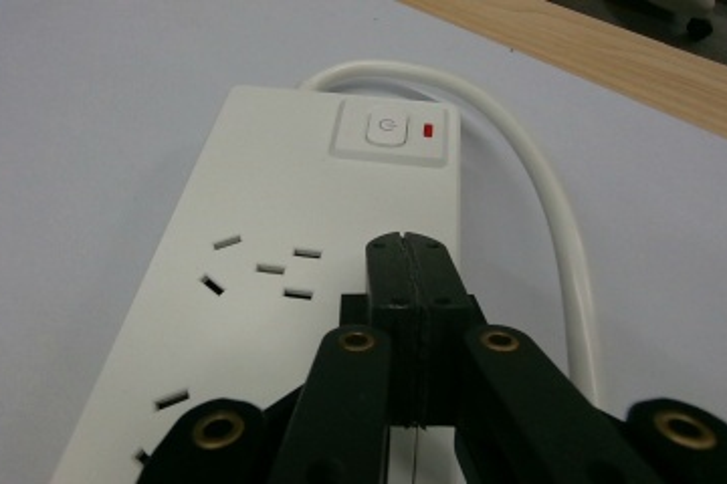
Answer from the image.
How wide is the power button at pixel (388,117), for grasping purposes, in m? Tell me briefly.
Around 0.013 metres, I'd say.
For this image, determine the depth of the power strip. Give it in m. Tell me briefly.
0.140 metres.
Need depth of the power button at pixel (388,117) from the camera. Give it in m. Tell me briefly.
Depth: 0.150 metres.
